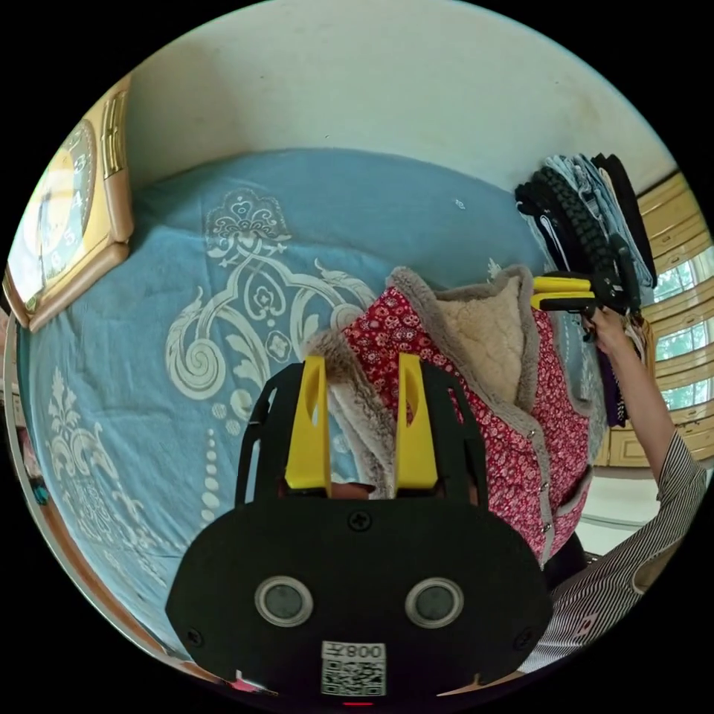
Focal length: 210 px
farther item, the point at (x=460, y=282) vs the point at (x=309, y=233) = the point at (x=460, y=282)
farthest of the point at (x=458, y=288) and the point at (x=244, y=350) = the point at (x=458, y=288)
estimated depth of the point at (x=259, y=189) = 24 cm
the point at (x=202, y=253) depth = 21 cm
